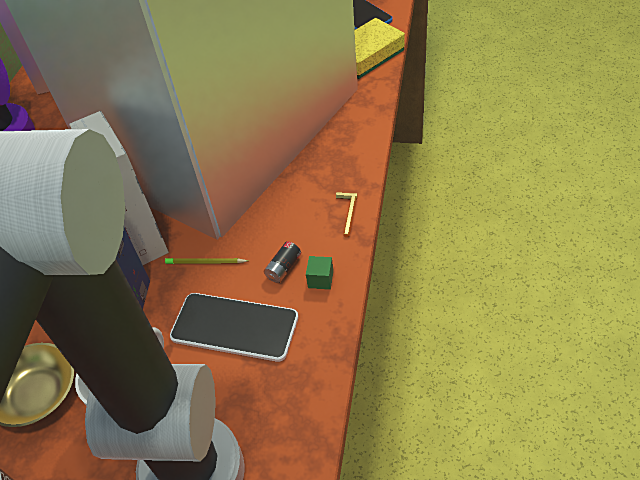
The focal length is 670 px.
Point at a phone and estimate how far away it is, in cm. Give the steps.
Position in the image: (235, 326)
Edges: (178, 316), (292, 336)
Apparent size = √((292 − 178)² + (336 − 316)²) = 116 px
Physical size ≈ 14.6 cm
Distance from the camera = focal length × physical size / apparent size = 670 × 14.6 / 116 = 84.3 cm
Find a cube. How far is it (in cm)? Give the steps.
Position in the image: (319, 272)
Edges: (318, 288), (320, 257)
Apparent size = √((320 − 318)² + (288 − 257)²) = 31 px
Physical size ≈ 3.9 cm
Distance from the camera = focal length × physical size / apparent size = 670 × 3.9 / 31 = 84.3 cm
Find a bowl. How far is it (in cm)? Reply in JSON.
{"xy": [36, 385], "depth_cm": 78.0}
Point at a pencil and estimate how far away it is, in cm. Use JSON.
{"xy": [204, 260], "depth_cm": 87.4}
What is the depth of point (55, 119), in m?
1.101
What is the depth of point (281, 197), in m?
0.943
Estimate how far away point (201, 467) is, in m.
0.634
